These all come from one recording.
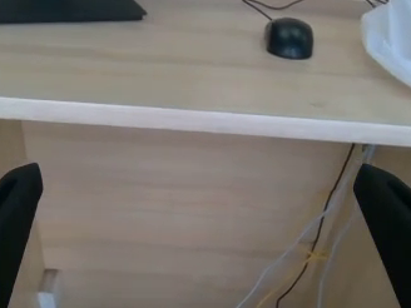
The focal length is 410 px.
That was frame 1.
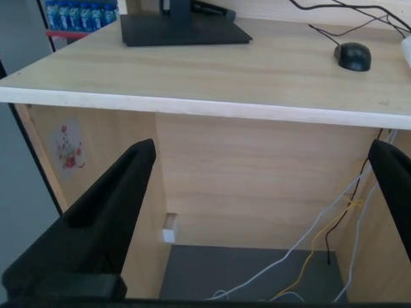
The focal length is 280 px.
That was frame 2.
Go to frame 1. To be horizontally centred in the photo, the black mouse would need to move left.
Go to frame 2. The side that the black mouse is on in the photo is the right.
